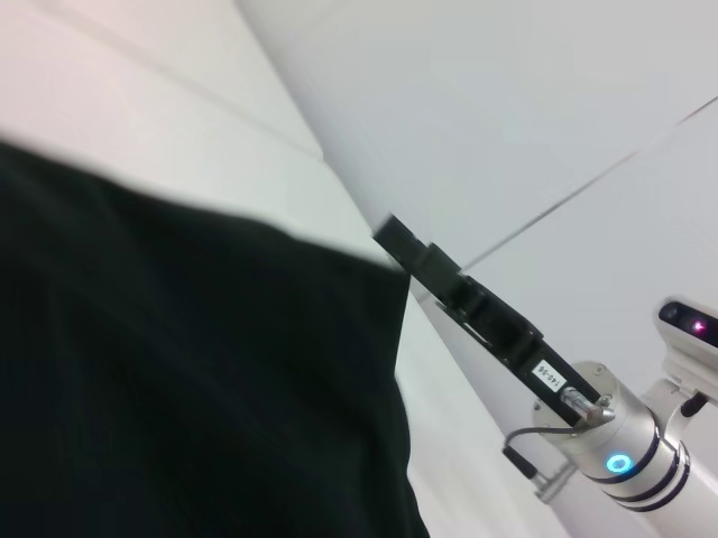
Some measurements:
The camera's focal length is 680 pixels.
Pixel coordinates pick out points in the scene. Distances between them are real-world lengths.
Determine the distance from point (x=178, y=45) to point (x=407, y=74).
30.9 centimeters
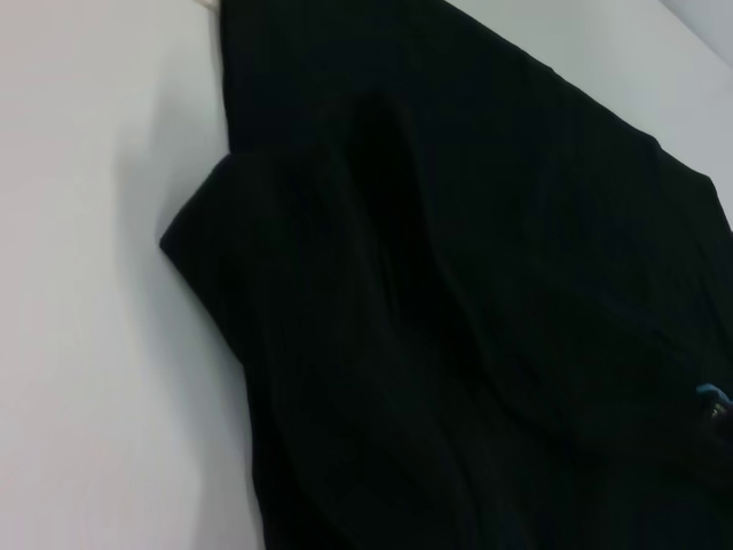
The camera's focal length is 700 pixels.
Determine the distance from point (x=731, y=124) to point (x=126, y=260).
82.6 centimeters
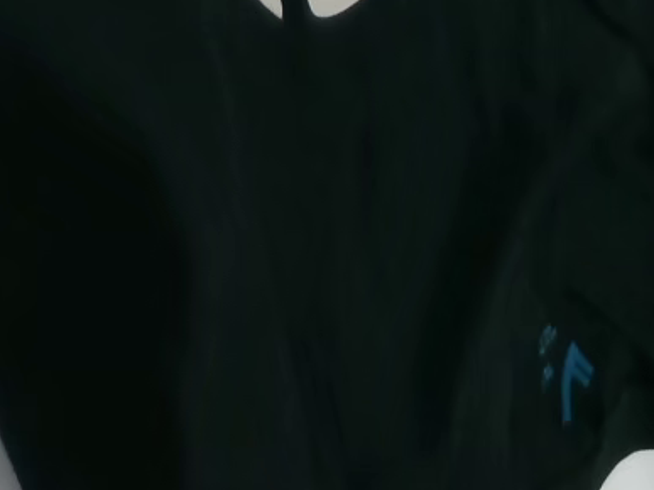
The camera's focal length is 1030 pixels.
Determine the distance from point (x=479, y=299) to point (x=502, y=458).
4.6 centimeters
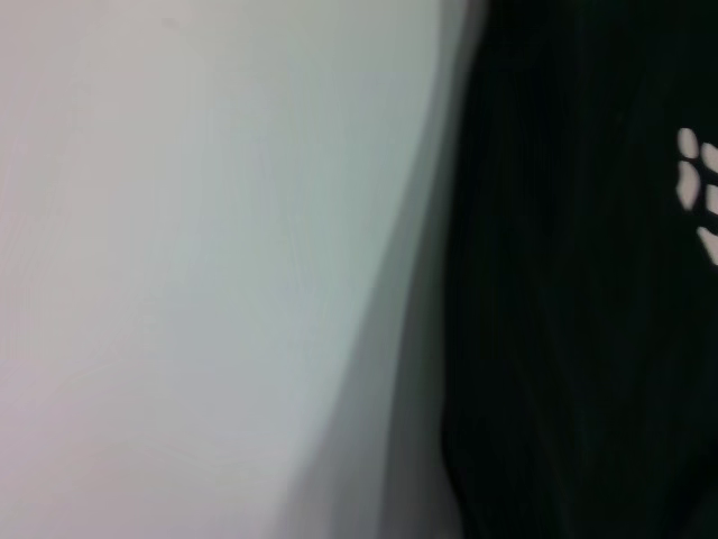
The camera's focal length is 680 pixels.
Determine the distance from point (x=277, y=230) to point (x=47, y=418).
6.5 centimeters
